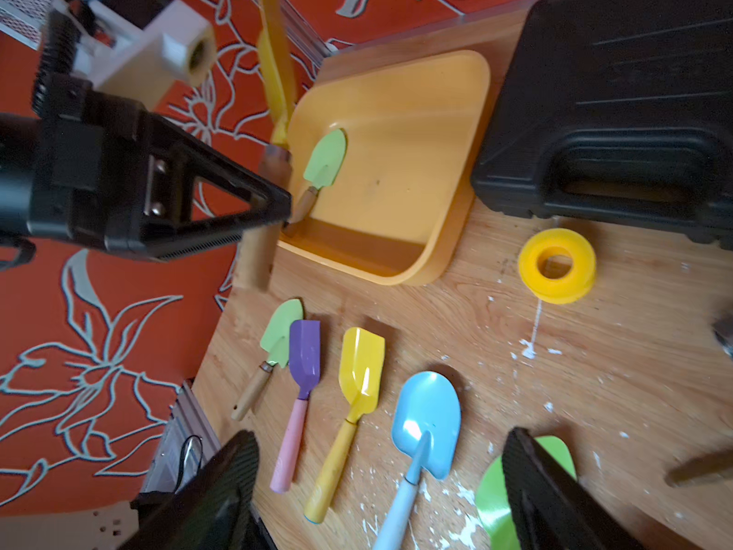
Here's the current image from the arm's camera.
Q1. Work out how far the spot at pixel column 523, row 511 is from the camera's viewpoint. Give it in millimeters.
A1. approx. 84 mm

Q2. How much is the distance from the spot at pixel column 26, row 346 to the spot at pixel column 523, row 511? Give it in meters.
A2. approx. 0.727 m

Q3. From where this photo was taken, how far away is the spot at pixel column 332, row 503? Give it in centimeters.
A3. approx. 37.6 cm

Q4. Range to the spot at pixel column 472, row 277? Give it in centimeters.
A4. approx. 33.1 cm

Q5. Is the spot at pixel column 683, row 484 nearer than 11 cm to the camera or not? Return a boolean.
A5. false

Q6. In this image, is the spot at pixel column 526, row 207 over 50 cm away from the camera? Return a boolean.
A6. false

